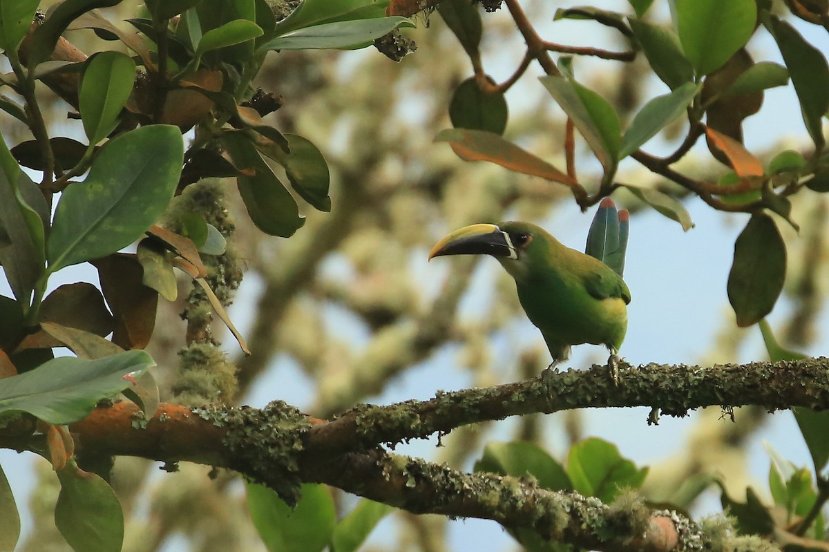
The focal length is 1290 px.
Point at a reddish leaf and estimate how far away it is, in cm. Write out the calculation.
Position in the image: (499, 153)
Edges: (439, 132), (575, 182)
Span in the image = √((575 - 439)² + (182 - 132)²) = 145 px
Actual span ≈ 11.1 cm
Distance from the camera = focal length × actual span / span in the image = 1290 × 11.1 / 145 = 98.8 cm
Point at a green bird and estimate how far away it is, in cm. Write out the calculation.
Position in the image: (559, 278)
Edges: (461, 228), (626, 312)
Span in the image = √((626 - 461)² + (312 - 228)²) = 185 px
Actual span ≈ 16.1 cm
Distance from the camera = focal length × actual span / span in the image = 1290 × 16.1 / 185 = 112.3 cm
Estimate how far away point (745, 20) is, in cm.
97.5
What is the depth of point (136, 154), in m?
0.734
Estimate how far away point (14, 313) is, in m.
0.755
